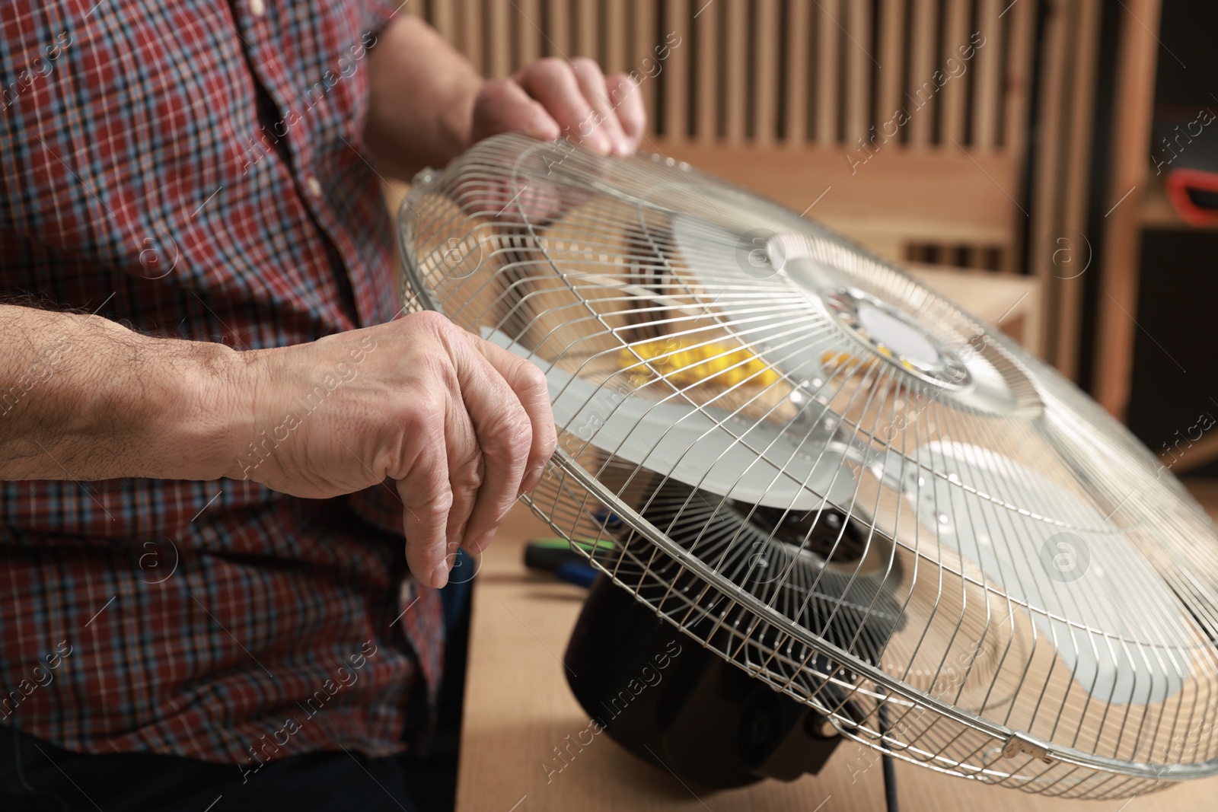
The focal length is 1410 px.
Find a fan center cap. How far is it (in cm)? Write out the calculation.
Location: (897, 337)
Edge pixels: (824, 291), (967, 383)
Apparent size = √((967 - 824)² + (383 - 291)²) = 170 px
Actual size ≈ 7.8 cm
Distance from the camera = focal length × actual size / apparent size = 1410 × 7.8 / 170 = 64.7 cm
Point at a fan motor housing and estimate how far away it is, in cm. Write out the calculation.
Location: (686, 700)
Edge pixels: (572, 635), (817, 771)
Apparent size = √((817 - 572)² + (771 - 635)²) = 280 px
Actual size ≈ 12.8 cm
Distance from the camera = focal length × actual size / apparent size = 1410 × 12.8 / 280 = 64.5 cm
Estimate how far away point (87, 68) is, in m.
0.681
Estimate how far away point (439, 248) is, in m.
0.611
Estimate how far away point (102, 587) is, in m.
0.710
